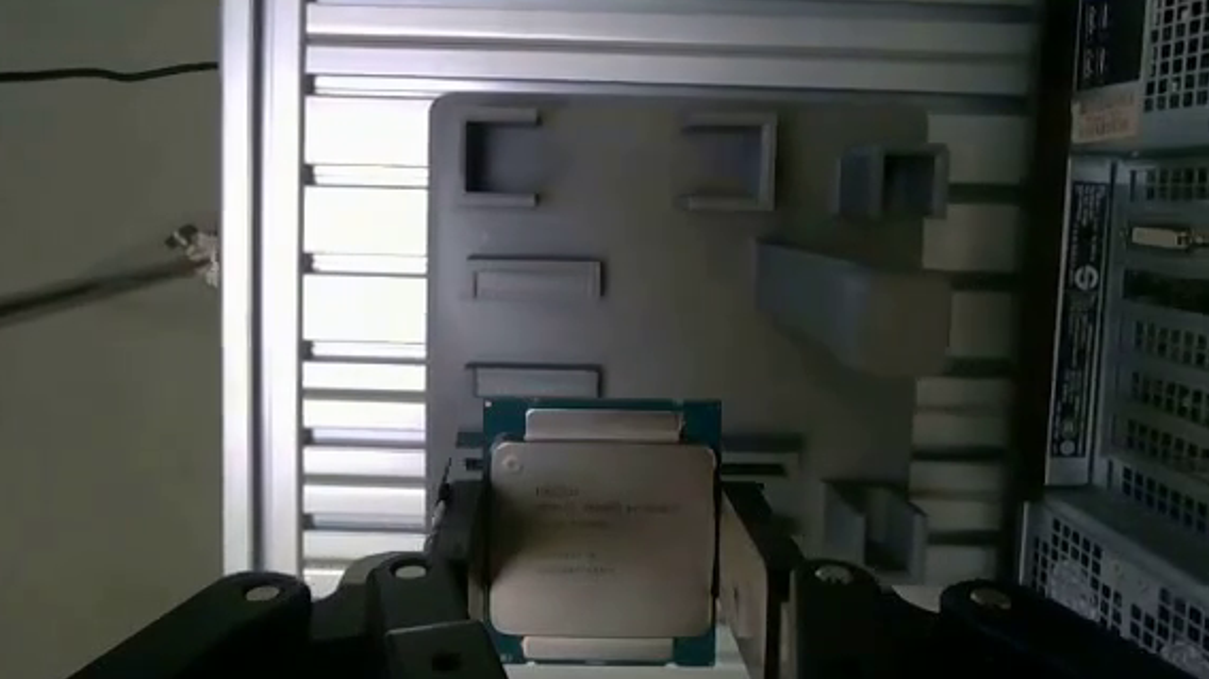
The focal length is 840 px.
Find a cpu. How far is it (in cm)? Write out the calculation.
Location: (603, 533)
Opposite edges: (595, 660), (601, 403)
Apparent size = √((601 - 595)² + (660 - 403)²) = 257 px
True size ≈ 4.9 cm
Depth = focal length × true size / apparent size = 840 × 4.9 / 257 = 16.0 cm
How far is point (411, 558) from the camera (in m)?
0.121
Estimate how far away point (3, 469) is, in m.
1.240
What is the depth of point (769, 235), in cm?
36.8
